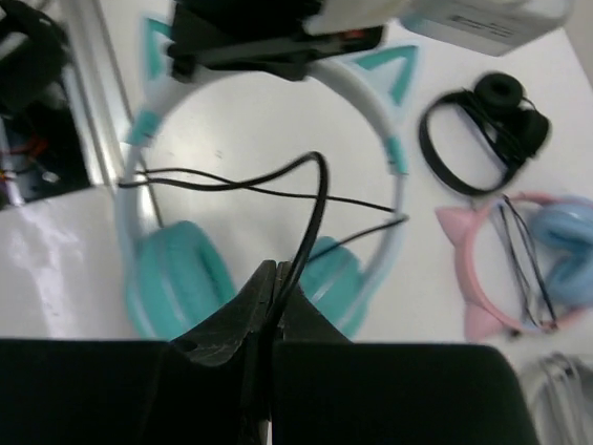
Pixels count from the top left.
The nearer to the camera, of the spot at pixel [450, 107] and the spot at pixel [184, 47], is the spot at pixel [184, 47].
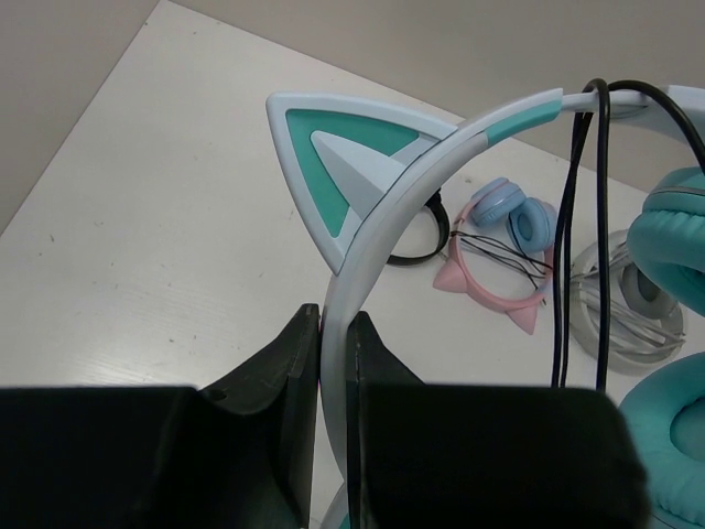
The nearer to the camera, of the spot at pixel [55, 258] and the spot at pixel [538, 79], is the spot at pixel [55, 258].
